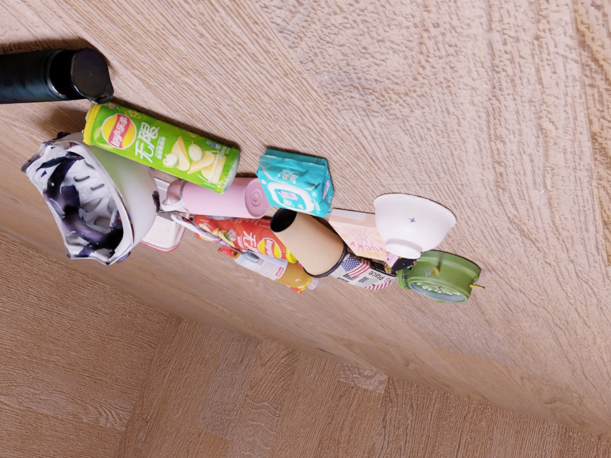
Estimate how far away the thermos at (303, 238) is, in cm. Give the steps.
Opposite edges: (280, 208), (332, 269)
Real size parallel to the image plane ≈ 14.1 cm
Size in the image = √((332 − 280)² + (269 − 208)²) = 80 px
Focal length ≈ 580 px
Depth = focal length × real size ÷ size in the image = 580 × 14.1 ÷ 80 = 102.2 cm
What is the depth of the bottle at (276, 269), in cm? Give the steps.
Opposite edges: (239, 252), (314, 287)
Real size parallel to the image plane ≈ 17.2 cm
Size in the image = √((314 − 239)² + (287 − 252)²) = 83 px
Depth = focal length × real size ÷ size in the image = 580 × 17.2 ÷ 83 = 120.2 cm
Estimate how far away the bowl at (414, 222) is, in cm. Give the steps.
Opposite edges: (375, 223), (456, 223)
Real size parallel to the image plane ≈ 11.5 cm
Size in the image = 456 − 375 = 81 px
Depth = focal length × real size ÷ size in the image = 580 × 11.5 ÷ 81 = 82.3 cm
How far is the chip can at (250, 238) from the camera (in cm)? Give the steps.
Opposite edges: (193, 216), (296, 262)
Real size parallel to the image plane ≈ 21.9 cm
Size in the image = √((296 − 193)² + (262 − 216)²) = 113 px
Depth = focal length × real size ÷ size in the image = 580 × 21.9 ÷ 113 = 112.4 cm
